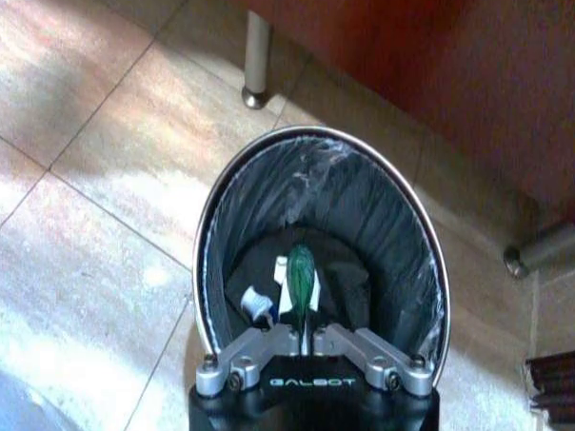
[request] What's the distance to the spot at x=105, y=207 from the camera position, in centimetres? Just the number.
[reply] 54.7
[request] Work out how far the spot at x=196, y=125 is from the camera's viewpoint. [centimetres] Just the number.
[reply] 63.5
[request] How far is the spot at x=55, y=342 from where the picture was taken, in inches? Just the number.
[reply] 18.5
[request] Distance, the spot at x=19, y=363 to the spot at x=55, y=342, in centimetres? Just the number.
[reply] 4.8
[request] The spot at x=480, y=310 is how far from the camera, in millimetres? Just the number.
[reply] 611
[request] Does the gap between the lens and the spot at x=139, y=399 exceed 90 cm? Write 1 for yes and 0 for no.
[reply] 0
